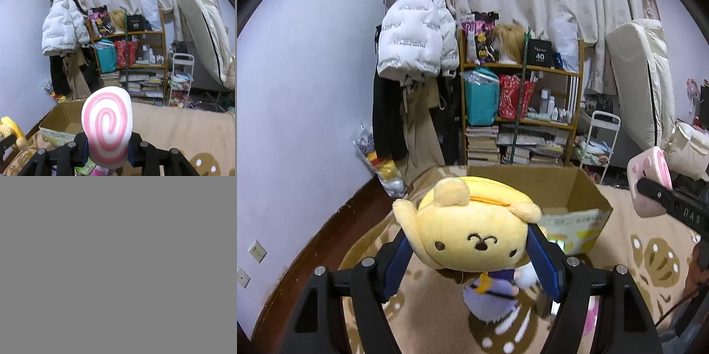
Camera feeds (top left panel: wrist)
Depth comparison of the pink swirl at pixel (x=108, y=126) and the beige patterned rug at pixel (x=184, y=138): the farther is the beige patterned rug.
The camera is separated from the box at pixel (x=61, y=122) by 0.368 m.
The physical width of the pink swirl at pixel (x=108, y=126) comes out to 0.045 m.
